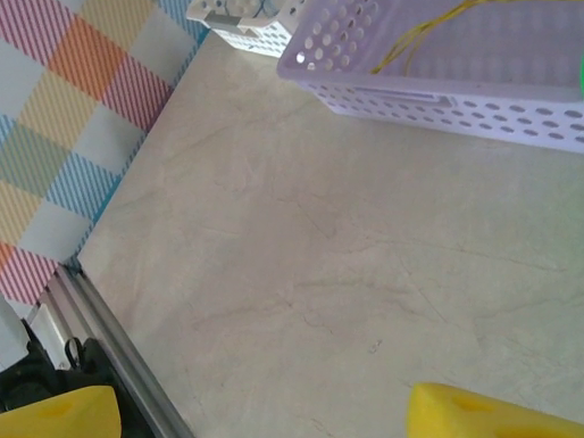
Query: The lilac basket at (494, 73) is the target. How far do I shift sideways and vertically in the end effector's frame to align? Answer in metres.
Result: Right 0.180 m / up 0.037 m.
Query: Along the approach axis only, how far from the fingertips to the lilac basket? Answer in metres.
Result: 0.290 m.
